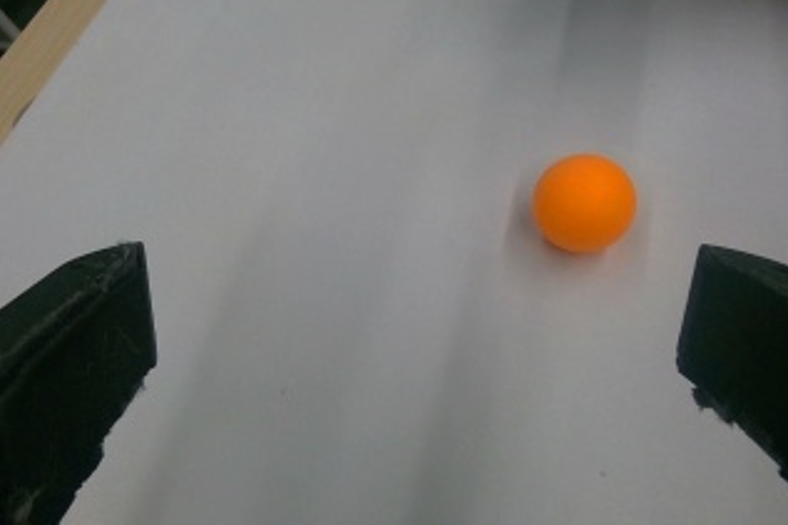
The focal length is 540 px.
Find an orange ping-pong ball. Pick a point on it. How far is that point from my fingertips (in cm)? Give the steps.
Where the fingertips would meet: pixel (414, 262), depth: about 11.4 cm
Orange ping-pong ball: pixel (585, 187), depth: about 21.0 cm
Ahead = object depth - fingertip depth = 21.0 - 11.4 = 9.6 cm
Right of the fingertips: about 7.5 cm
Down from the fingertips: about -2.3 cm
Total distance = sqrt(ahead^2 + right^2 + down^2) = sqrt(9.6^2 + 7.5^2 + (-2.3)^2) = 12.4 cm
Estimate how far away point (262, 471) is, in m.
0.215
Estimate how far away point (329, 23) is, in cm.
34.4
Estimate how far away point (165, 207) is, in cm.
29.5
